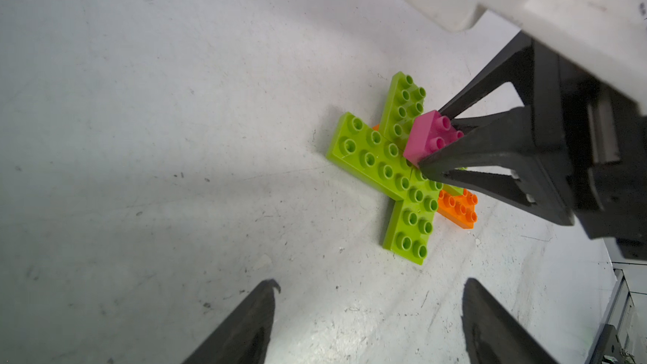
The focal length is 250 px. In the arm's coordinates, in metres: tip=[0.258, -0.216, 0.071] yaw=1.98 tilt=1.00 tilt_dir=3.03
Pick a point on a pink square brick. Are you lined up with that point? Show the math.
Pink square brick: pixel (432, 134)
Going straight down, the gripper lands at: (294, 275)
Gap right in the image ≈ 0.065 m
Gap up in the image ≈ 0.077 m
Image right, in the arm's axes = (cos(yaw), sin(yaw)) = (cos(1.98), sin(1.98)) = (-0.398, 0.917)
Image up, in the arm's axes = (-sin(yaw), cos(yaw)) = (-0.917, -0.398)
Move = gap right × image right + gap up × image up = 0.065 × (-0.398, 0.917) + 0.077 × (-0.917, -0.398) = (-0.096, 0.029) m
New position = tip + move = (0.258, -0.216) + (-0.096, 0.029) = (0.162, -0.187) m
Distance to move = √((-0.096)² + 0.029²) = 0.100 m
Lined up (within 0.02 m)? 0.100 ≥ 0.02, so no
